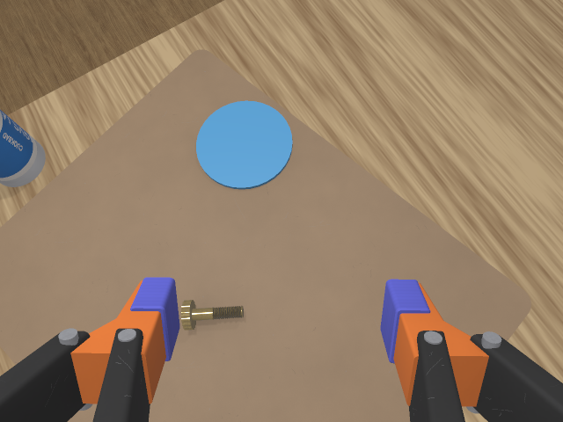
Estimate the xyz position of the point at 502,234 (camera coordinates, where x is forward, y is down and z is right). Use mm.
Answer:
(411, 20, 188)

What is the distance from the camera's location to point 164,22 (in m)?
1.584

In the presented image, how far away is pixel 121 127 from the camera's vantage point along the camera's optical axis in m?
0.471

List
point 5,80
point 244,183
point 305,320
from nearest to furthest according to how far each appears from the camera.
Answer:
point 305,320 < point 244,183 < point 5,80

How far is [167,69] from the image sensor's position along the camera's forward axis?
19.31 inches

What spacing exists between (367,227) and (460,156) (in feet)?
0.359

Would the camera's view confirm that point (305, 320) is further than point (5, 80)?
No

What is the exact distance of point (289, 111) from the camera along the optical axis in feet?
1.525

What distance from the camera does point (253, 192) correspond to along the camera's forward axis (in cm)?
43.9

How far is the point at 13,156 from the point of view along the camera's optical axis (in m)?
0.422

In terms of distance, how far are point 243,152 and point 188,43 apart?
0.143m

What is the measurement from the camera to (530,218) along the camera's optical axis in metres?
0.414

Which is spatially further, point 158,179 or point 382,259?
point 158,179

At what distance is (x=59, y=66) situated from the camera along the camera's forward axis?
5.098 ft

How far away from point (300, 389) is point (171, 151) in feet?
0.797

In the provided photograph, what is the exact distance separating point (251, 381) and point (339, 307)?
0.092 meters

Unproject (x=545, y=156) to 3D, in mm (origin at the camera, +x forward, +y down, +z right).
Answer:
(431, -48, 236)
